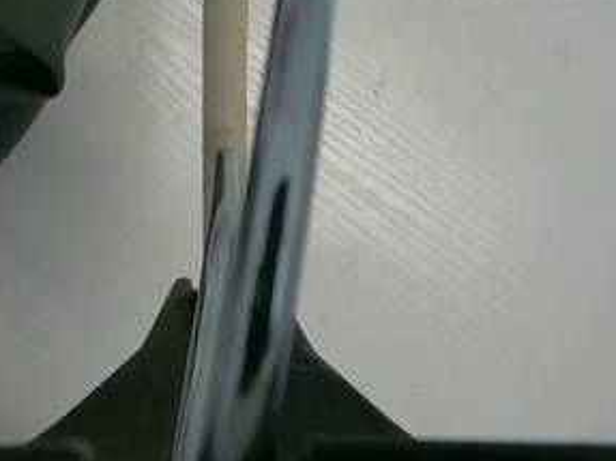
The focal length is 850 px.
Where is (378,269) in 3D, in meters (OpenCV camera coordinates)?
(0.029, 0.016, 0.363)

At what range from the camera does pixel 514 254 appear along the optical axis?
1.232 ft

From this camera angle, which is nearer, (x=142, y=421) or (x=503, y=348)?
(x=142, y=421)

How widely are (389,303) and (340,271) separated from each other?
26 mm

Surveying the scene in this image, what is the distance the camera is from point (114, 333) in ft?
1.126

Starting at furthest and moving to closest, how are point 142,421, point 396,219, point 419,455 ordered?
1. point 396,219
2. point 142,421
3. point 419,455

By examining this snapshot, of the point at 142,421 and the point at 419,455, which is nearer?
the point at 419,455

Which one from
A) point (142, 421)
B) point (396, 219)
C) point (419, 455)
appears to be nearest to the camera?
point (419, 455)

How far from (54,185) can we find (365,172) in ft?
0.416

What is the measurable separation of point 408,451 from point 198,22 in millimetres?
311

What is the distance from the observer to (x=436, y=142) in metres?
0.358

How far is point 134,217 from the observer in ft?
1.101

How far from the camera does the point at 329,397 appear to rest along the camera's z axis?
0.093 m

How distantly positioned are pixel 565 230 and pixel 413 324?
78 millimetres

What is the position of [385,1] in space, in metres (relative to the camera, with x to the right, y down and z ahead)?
(0.031, -0.093, 0.341)

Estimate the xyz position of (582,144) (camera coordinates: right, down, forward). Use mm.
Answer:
(117, -38, 373)

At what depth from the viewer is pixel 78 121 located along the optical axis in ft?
1.060

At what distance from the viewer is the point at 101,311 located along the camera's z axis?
1.116 feet

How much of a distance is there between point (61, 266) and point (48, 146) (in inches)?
1.91

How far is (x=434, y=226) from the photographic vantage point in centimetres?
36.5

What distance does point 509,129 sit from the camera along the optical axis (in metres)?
0.364

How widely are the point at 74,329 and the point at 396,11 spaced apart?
184 millimetres
